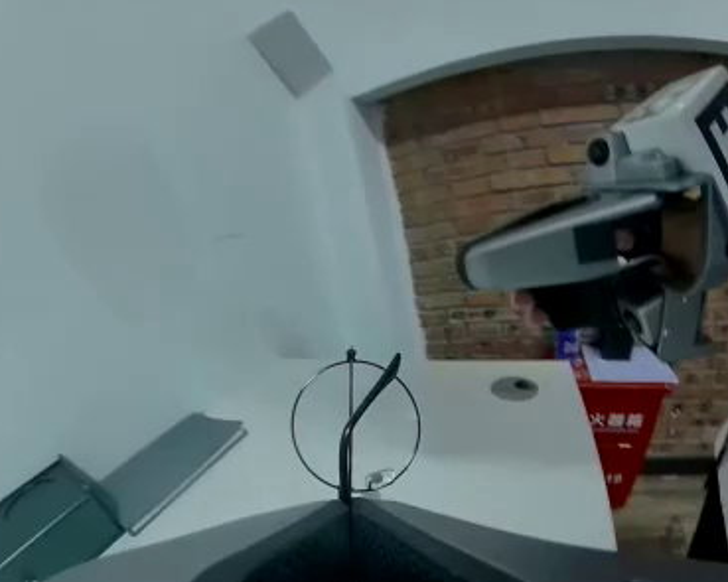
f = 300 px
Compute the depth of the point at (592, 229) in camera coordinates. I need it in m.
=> 0.120 m
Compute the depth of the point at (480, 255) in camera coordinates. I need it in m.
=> 0.154 m
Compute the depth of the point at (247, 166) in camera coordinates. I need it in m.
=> 0.716 m
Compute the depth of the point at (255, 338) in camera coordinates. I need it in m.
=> 0.672 m
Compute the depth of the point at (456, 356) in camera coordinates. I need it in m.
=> 1.160 m
